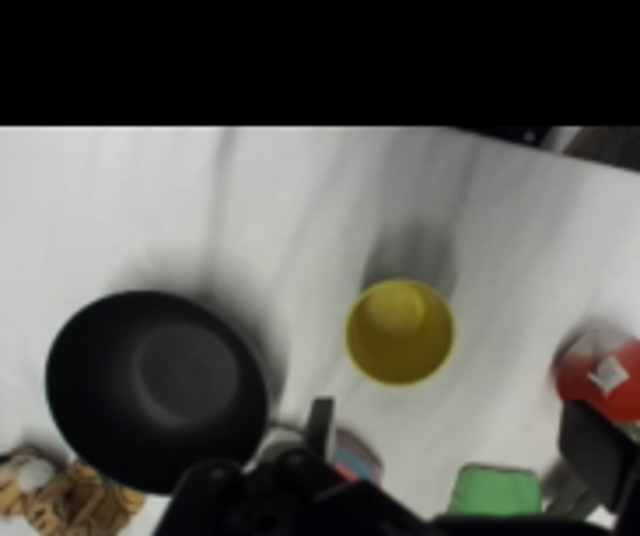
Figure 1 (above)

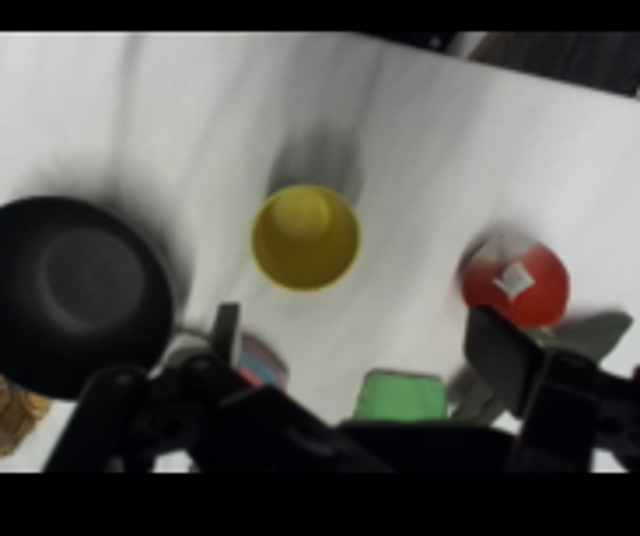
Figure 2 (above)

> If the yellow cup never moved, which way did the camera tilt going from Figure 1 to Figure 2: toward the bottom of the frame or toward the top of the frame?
toward the bottom of the frame
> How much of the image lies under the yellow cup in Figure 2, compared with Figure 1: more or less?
more
